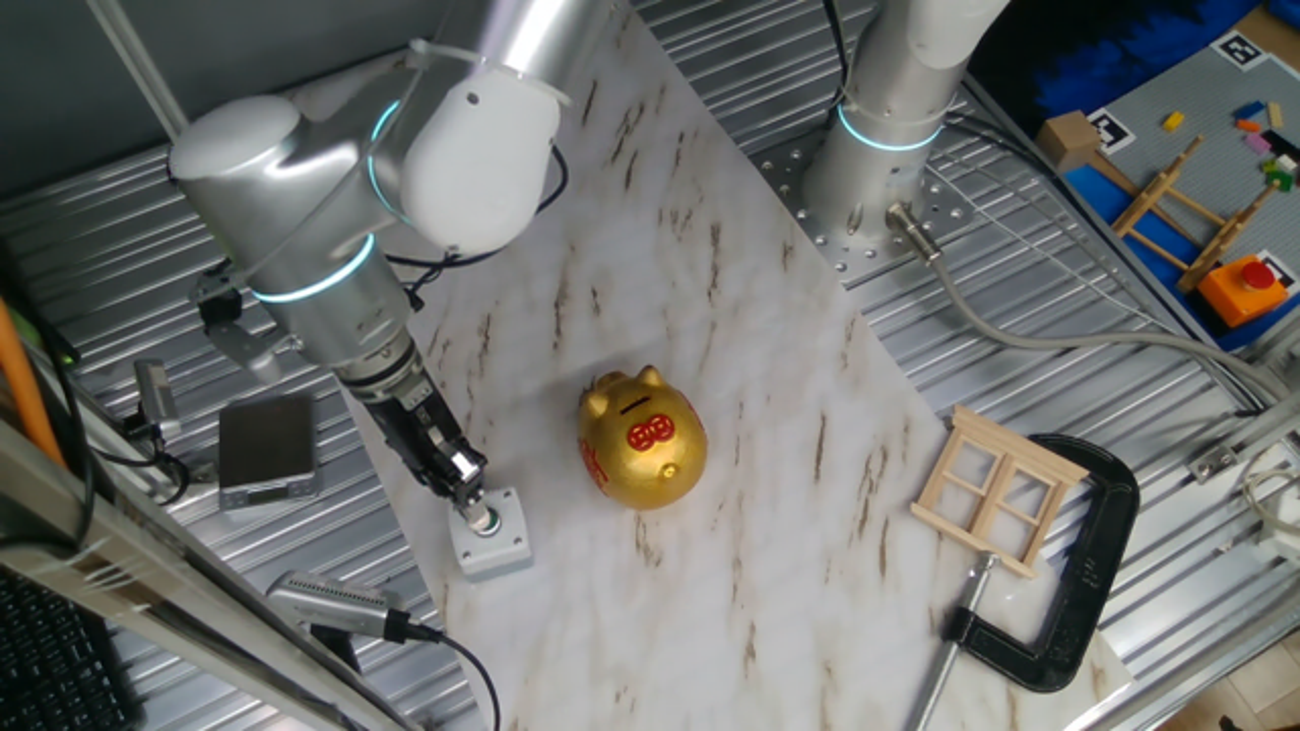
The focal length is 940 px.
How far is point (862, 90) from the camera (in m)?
1.034
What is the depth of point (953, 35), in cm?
92.5
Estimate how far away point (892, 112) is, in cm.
102.8
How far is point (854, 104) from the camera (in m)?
1.059
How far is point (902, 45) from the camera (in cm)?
95.2
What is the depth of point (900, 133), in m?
1.052
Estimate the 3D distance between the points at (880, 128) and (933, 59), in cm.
11.3
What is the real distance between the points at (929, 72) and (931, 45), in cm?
4.1
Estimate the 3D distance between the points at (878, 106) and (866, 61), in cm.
5.1
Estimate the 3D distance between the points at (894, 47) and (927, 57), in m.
0.035
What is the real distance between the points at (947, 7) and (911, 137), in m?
0.194
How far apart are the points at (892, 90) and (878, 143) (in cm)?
8.0
